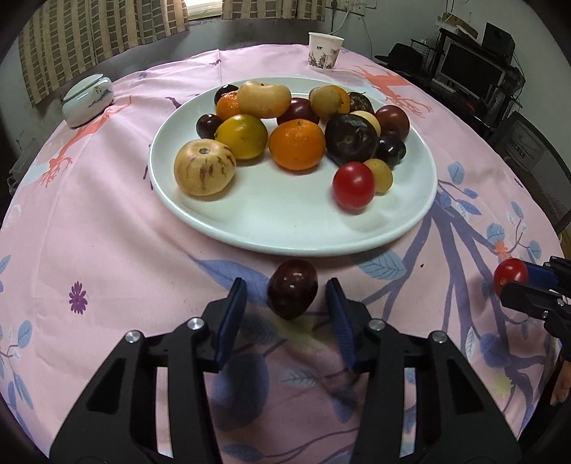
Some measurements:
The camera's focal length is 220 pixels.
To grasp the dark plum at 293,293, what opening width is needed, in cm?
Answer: 2.5 centimetres, roughly.
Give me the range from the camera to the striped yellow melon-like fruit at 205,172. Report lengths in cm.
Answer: The depth is 13.1 centimetres.
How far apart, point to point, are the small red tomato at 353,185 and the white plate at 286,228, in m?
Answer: 0.053 metres or so.
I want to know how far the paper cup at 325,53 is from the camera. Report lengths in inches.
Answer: Estimated at 12.7 inches.
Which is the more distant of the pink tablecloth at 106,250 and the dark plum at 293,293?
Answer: The pink tablecloth, by depth.
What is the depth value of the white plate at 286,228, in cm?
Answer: It's about 14.2 centimetres away.
